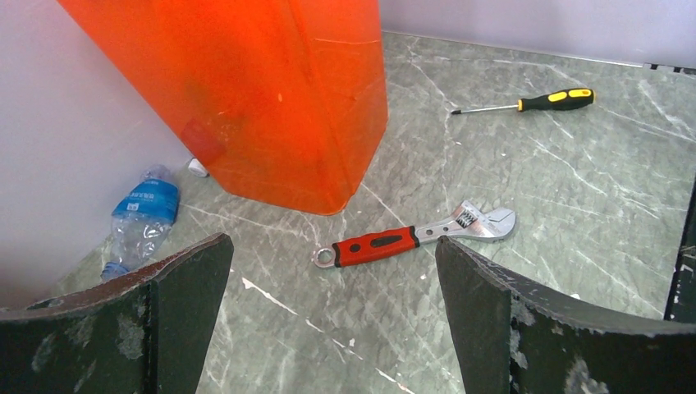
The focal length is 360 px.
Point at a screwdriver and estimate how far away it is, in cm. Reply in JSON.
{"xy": [533, 101], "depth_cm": 53.6}
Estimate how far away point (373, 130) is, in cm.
53.5
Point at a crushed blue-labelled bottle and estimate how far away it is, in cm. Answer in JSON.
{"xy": [144, 217], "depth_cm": 54.2}
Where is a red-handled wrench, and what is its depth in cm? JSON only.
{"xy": [394, 242], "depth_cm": 44.3}
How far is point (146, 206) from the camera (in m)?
0.548
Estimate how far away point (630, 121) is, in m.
0.497
